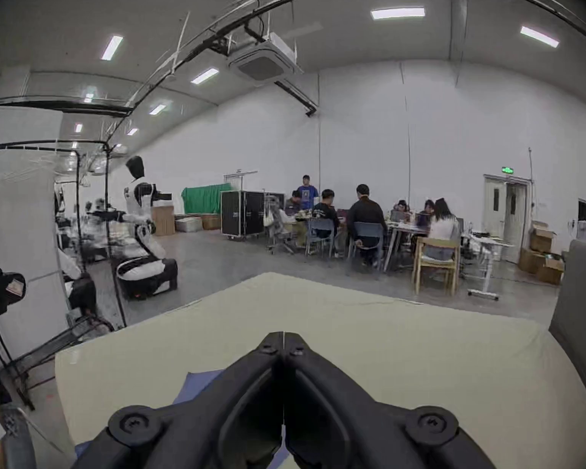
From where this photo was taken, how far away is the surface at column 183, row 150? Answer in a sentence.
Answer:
The surface at column 183, row 150 sits about 9.56 metres away.
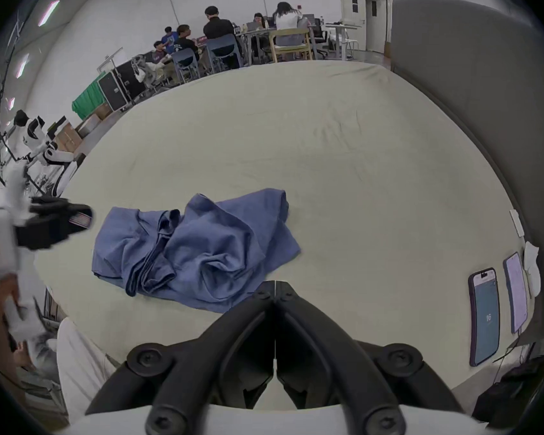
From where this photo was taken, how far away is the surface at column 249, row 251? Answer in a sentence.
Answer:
The surface at column 249, row 251 sits about 0.23 metres away.
